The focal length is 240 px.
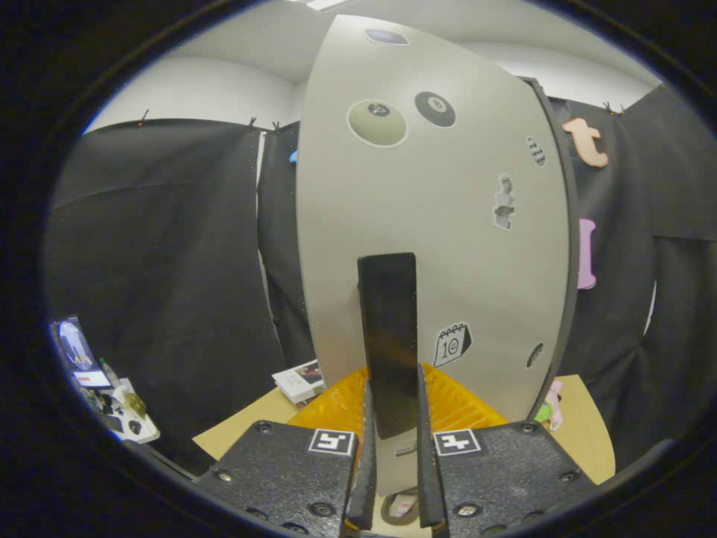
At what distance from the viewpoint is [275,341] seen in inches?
45.57

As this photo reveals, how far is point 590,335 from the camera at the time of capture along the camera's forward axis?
1.967ft

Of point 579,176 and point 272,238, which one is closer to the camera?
point 579,176

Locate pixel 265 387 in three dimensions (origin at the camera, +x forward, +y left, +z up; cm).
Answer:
(108.0, 51.4, -69.3)

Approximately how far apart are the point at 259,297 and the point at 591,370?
1605 millimetres

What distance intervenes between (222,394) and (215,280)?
0.649 meters

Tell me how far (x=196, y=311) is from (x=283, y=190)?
756mm

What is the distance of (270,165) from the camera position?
43.99 inches

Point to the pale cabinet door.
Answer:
[424, 247]

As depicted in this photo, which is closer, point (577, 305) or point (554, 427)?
point (554, 427)

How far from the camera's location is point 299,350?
1112mm

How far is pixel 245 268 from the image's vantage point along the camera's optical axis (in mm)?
1093

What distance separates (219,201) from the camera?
1.006 metres

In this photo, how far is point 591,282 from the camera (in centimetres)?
58.8

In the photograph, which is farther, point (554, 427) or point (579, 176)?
point (579, 176)

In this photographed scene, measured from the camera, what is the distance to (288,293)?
1093 mm

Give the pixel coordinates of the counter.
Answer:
(585, 433)

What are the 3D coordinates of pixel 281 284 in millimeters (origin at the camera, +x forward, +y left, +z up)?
(1110, 365, -78)

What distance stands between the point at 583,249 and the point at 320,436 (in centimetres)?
97.5
